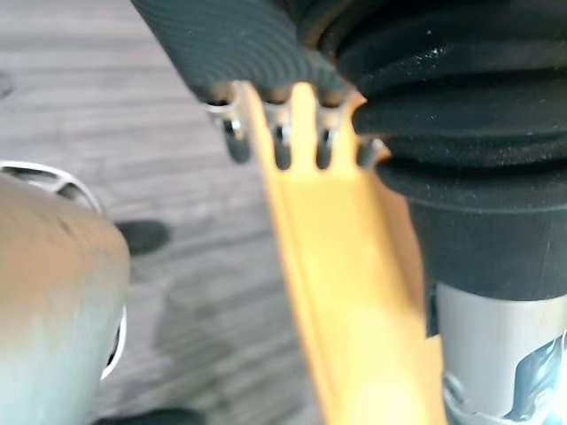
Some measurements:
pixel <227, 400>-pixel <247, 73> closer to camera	Pixel <247, 73>.
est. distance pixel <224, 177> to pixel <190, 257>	182 mm.
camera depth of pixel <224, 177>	581 mm.
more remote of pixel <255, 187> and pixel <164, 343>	Pixel <255, 187>.
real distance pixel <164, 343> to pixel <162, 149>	381 mm.
